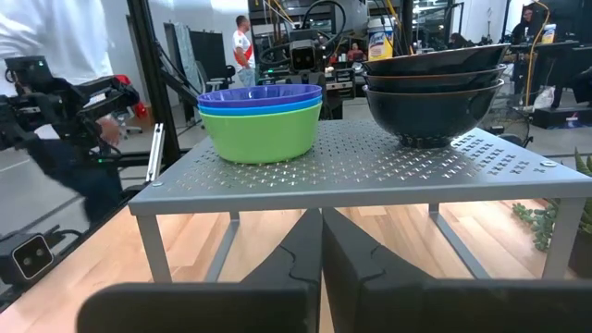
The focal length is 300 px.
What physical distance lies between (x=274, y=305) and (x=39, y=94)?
886 mm

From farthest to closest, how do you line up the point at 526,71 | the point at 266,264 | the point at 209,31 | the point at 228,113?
the point at 209,31 > the point at 526,71 > the point at 228,113 > the point at 266,264

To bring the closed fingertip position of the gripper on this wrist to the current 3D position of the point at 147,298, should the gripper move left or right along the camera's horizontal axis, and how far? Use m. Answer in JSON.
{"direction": "left", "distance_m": 0.028}

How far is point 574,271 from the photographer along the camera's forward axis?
314 millimetres

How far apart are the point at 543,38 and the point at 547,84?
578mm

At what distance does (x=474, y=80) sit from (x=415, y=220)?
0.272m

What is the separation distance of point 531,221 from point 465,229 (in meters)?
0.091

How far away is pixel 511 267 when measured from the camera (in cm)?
33.7

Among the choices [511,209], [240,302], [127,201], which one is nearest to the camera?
[240,302]

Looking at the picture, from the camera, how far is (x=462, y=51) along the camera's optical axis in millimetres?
216

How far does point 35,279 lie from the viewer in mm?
374

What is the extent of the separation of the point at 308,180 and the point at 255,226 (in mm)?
260

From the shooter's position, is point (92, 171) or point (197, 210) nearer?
point (197, 210)

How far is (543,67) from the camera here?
3.506 metres

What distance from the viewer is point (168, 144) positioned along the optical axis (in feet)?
2.528

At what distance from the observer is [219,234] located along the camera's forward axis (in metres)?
0.448

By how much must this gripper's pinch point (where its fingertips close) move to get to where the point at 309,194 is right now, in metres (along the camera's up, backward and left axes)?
(0.000, -0.097, 0.001)

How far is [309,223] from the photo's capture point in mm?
89

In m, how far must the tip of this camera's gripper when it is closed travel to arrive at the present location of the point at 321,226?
0.023

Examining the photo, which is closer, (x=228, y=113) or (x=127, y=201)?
(x=228, y=113)

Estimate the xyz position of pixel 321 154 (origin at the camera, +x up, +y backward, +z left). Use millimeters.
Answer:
(12, -281, -24)

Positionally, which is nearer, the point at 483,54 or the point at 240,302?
the point at 240,302

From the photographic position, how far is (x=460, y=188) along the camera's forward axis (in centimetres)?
19.9

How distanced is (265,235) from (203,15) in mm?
4543

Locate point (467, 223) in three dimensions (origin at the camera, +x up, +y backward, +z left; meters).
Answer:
(-0.079, -0.428, -0.247)

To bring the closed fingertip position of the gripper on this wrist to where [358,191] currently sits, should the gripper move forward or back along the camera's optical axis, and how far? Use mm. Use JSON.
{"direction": "forward", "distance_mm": 95}

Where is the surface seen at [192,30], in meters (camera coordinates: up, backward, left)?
(1.965, -4.265, 1.468)
